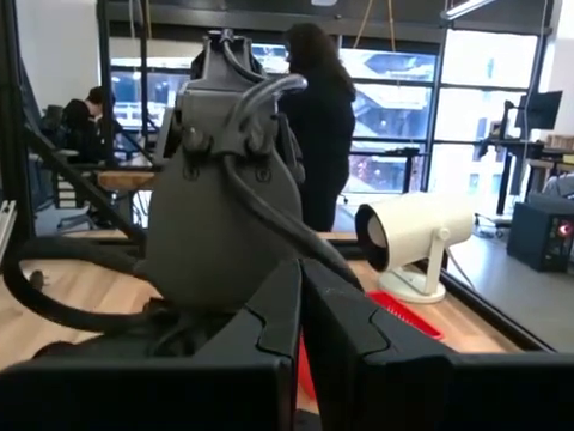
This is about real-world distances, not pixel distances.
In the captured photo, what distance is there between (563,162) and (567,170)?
0.310 feet

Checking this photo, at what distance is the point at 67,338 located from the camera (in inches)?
17.63

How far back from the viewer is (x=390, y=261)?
22.62 inches

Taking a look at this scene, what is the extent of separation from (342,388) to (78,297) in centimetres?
58.0

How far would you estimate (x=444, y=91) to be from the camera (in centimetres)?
432.2

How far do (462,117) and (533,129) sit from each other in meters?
0.91

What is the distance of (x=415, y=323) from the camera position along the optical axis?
43.4 centimetres

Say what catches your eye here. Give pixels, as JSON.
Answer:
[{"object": "person", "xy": [313, 114]}]

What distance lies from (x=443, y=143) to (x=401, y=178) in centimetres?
61.4

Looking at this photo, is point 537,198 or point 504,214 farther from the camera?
point 504,214

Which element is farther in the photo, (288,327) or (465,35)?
(465,35)

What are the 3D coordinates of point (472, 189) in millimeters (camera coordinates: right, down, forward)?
(2074, -289, 4442)

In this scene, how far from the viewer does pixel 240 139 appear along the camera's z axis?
15.5cm

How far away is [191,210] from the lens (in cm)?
14.5

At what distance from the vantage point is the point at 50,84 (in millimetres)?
3204

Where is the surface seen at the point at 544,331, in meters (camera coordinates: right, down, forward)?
(1.400, 0.628, 2.176)

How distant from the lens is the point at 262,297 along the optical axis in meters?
0.08

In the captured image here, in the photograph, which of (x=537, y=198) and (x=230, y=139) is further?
(x=537, y=198)
